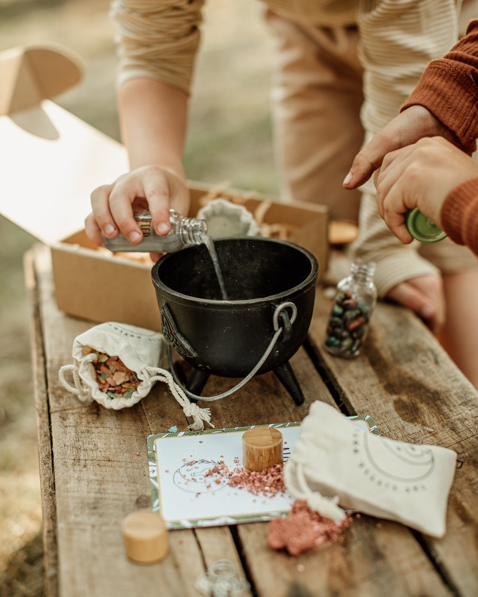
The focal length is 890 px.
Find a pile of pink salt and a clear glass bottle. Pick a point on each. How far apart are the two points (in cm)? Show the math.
Pile of pink salt: pixel (304, 530), depth ≈ 56.2 cm
Clear glass bottle: pixel (159, 243), depth ≈ 71.6 cm
Difference in the image plane ≈ 21.8 cm
Depth difference = 71.6 - 56.2 = 15.4 cm
Total distance = √(difference in the image plane² + depth difference²) = √(21.8² + 15.4²) = 26.7 cm
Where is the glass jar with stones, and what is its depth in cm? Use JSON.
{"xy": [351, 311], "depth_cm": 74.8}
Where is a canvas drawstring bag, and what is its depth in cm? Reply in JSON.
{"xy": [369, 473], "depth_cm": 57.1}
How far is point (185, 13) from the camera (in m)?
0.84
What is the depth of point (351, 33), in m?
0.94
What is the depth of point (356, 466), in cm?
57.3
